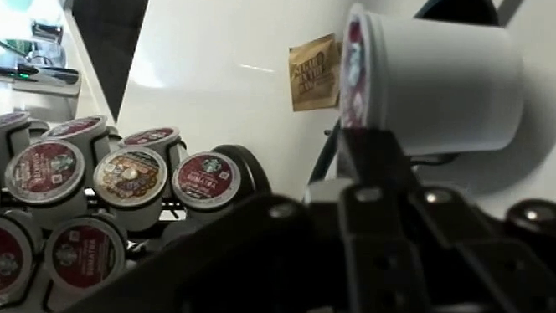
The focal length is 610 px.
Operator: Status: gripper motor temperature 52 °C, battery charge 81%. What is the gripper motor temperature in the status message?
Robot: 52 °C
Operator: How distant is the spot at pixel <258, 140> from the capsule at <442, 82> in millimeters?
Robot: around 346 millimeters
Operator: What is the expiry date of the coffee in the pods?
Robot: Can't tell from the photo.
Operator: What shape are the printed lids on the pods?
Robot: The printed lids are round.
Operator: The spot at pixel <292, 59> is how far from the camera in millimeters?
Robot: around 469 millimeters
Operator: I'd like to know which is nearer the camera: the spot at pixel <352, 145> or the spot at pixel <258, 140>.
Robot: the spot at pixel <352, 145>
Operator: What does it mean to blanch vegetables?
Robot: Boil them briefly, then cool them in ice water.
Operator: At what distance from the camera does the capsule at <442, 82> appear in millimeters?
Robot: around 177 millimeters
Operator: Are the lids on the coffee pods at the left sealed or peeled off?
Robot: The lids on those pods look sealed.
